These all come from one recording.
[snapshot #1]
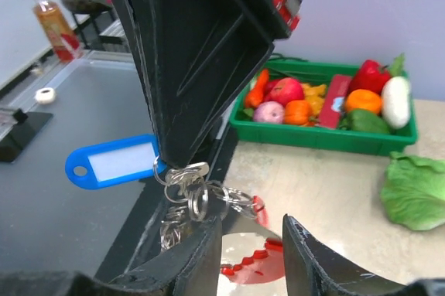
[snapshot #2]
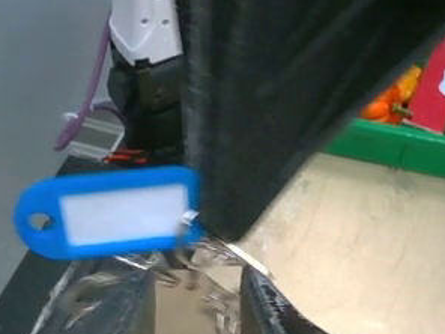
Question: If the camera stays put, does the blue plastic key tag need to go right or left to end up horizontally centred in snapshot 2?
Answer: right

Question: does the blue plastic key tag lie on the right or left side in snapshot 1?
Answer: left

